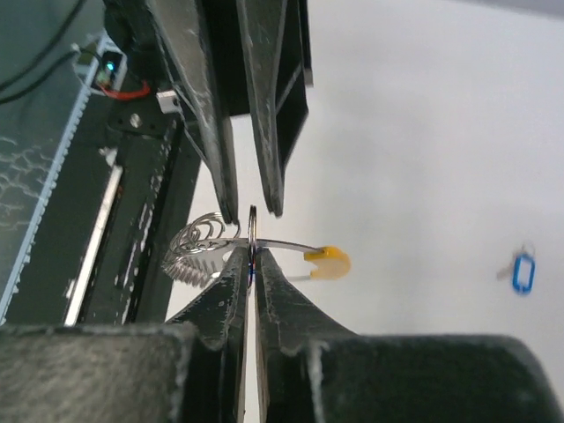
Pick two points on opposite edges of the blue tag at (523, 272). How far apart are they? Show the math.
Real span ≈ 4.9 cm
Endpoints: (520, 293), (526, 253)
Span in the image = √((526 − 520)² + (293 − 253)²) = 40 px
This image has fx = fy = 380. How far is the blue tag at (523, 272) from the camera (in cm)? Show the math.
Depth = focal length × real span ÷ span in the image = 380 × 4.9 ÷ 40 = 46.6 cm
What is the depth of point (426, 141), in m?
0.496
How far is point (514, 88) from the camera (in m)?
0.538
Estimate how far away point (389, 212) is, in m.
0.457
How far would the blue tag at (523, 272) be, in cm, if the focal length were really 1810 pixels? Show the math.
Depth = focal length × real span ÷ span in the image = 1810 × 4.9 ÷ 40 = 221.7 cm
